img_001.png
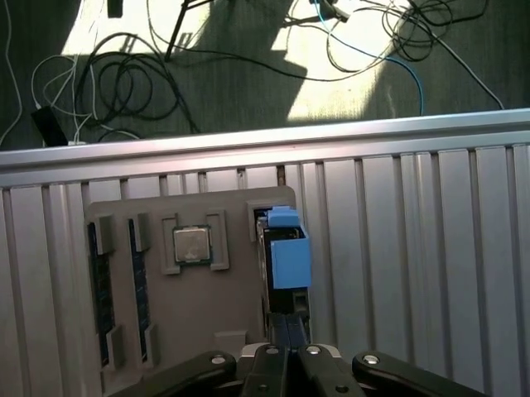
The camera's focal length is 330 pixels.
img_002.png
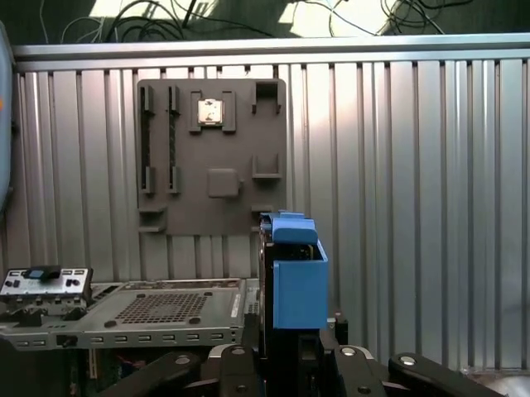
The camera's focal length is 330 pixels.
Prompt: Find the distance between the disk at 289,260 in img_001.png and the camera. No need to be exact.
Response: The disk at 289,260 in img_001.png sits about 174 millimetres away.

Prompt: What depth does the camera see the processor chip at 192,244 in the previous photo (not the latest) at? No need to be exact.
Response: 312 millimetres or so.

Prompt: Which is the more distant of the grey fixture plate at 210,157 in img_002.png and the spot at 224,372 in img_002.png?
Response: The farther one is the grey fixture plate at 210,157 in img_002.png.

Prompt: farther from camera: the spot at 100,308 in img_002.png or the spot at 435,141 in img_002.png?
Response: The spot at 435,141 in img_002.png is further away.

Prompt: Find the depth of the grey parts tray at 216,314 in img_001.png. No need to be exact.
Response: Close to 326 millimetres.

